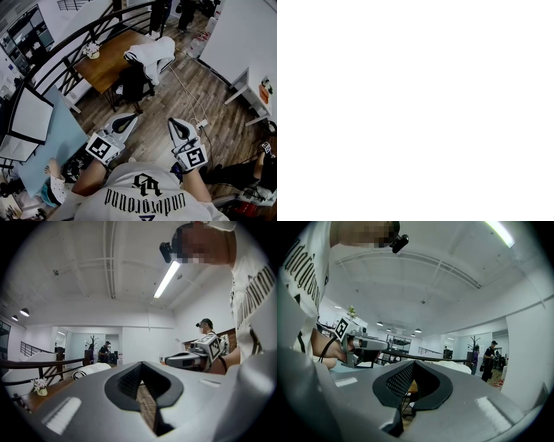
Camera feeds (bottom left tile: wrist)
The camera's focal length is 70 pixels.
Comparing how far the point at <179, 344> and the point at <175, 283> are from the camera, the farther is the point at <179, 344>.
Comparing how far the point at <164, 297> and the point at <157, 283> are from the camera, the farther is the point at <164, 297>.
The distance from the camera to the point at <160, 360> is 2.31m.
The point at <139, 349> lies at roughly 2.31m from the camera.
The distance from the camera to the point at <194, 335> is 2.03m.
